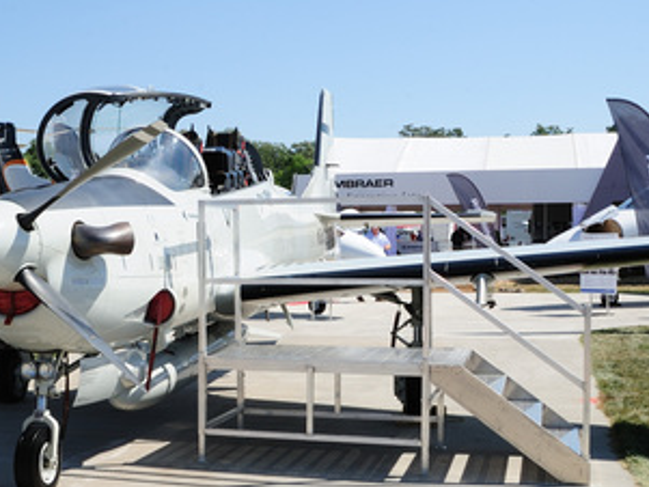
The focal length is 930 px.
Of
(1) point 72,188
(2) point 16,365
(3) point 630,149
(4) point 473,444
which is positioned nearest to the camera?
(1) point 72,188

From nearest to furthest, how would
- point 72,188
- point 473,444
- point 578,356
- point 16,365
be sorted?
point 72,188, point 473,444, point 16,365, point 578,356

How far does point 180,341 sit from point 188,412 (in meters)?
1.69

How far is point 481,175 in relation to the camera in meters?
37.2

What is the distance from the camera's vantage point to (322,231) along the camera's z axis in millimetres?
12218

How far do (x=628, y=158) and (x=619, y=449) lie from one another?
9.90m

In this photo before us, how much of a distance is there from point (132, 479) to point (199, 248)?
1.86 m

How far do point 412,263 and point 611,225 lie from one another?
1597 cm

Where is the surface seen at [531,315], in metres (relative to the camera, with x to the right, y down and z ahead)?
(4.38, 1.55, 20.64)

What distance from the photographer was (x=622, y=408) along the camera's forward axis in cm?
995

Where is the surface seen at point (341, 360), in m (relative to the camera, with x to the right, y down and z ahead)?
(0.12, 0.91, 7.30)

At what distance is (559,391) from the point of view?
11144 millimetres

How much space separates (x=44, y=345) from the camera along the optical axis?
6282 mm

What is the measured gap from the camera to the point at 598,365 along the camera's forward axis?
12989 millimetres

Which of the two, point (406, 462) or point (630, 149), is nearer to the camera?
point (406, 462)

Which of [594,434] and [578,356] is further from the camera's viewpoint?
[578,356]

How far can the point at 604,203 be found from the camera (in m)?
32.9

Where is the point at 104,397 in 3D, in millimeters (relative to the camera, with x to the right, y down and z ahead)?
(-1600, 1123, 6609)

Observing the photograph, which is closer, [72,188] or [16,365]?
[72,188]

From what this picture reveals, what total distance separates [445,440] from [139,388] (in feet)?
10.1

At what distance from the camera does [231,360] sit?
732 cm

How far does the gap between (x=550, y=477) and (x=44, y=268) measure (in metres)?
4.09

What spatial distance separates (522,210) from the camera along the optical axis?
42.7 m
